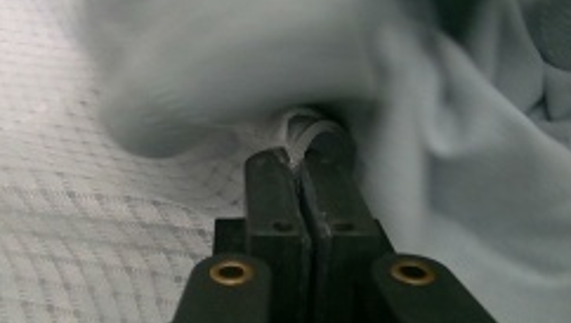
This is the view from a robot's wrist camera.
Say the depth of point (x=286, y=248).
7.6 cm.
Estimate how far from the lens the grey garment at (x=466, y=163) is.
11.2 cm.
What's the distance from my viewpoint to point (x=395, y=159)?
10.6 cm.
In this picture, how far from the camera is point (x=534, y=288)?
12.3 cm.
Which is more close to camera, point (x=180, y=253) or point (x=310, y=130)?
Point (x=310, y=130).
Determine the distance from the grey garment at (x=466, y=163) to point (x=310, y=130).
3.3 cm.
Could you estimate how far point (x=373, y=111) is from the camera?
11.1 cm.
How far does point (x=395, y=159) sit from point (x=534, y=288)?
4.9 cm.
